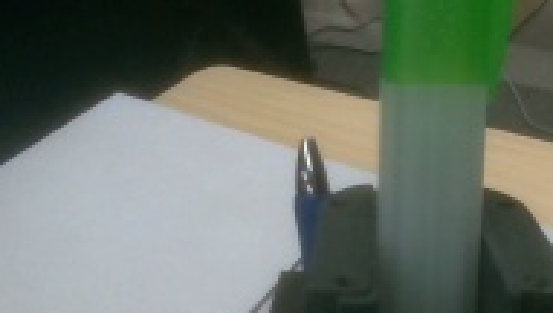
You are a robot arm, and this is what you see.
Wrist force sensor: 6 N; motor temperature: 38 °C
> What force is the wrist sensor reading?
The wrist sensor is reading 6 N.
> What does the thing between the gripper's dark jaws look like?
A pale, translucent tube with a green top
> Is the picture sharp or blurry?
Blurry and grainy
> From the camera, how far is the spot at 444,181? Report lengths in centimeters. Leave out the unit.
8
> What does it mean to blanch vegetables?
Boil them briefly, then cool them in ice water
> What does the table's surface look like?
Light wood grain
